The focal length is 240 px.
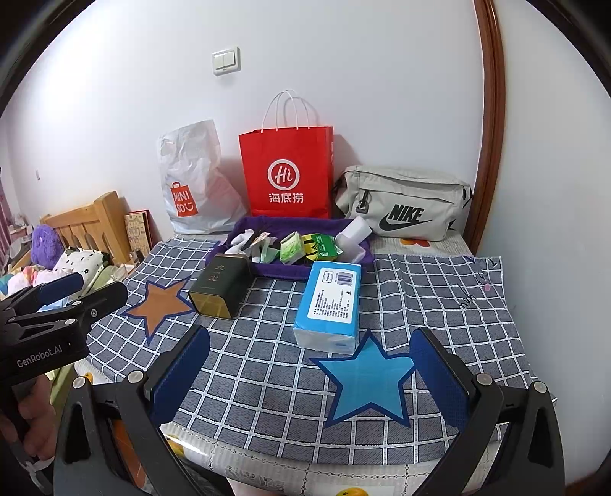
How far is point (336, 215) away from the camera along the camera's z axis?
67.9 centimetres

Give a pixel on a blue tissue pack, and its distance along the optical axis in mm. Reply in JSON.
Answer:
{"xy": [330, 305], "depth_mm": 348}

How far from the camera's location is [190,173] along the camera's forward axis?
0.519m

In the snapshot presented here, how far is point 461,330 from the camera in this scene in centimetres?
34.7

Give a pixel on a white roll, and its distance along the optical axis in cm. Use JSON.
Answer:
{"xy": [355, 233], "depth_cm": 52.0}

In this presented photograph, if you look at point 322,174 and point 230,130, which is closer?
point 322,174

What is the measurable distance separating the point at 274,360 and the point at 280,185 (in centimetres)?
43.9

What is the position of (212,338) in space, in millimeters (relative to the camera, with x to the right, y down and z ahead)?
(-168, 136, 365)

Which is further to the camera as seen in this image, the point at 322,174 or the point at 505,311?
the point at 322,174

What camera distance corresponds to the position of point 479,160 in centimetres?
56.2

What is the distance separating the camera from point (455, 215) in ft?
1.817

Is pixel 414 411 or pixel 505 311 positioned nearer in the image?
pixel 414 411

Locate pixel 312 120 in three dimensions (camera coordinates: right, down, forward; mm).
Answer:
(6, -400, 591)

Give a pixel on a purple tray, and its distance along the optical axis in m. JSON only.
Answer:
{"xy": [244, 227], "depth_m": 0.637}

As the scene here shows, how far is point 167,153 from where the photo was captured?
48.8 cm

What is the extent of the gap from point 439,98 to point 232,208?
2.274 ft

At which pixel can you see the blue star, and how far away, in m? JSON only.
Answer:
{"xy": [367, 382], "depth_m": 0.294}

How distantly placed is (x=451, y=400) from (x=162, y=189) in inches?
30.66

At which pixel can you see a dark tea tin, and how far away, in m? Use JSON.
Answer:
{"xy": [220, 286], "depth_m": 0.383}

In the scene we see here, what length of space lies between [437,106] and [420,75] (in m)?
0.104

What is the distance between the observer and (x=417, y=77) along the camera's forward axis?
0.463m

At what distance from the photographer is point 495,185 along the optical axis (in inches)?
21.32
